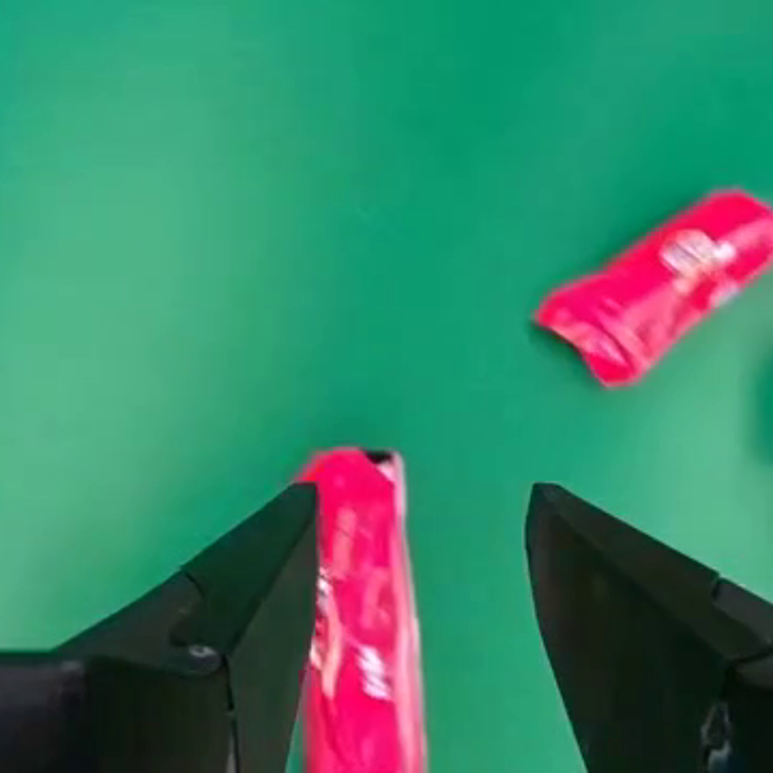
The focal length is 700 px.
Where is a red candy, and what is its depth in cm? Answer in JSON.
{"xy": [630, 308], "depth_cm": 20.2}
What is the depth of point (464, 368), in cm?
20.7
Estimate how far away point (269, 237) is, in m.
0.203
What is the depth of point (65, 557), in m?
0.176
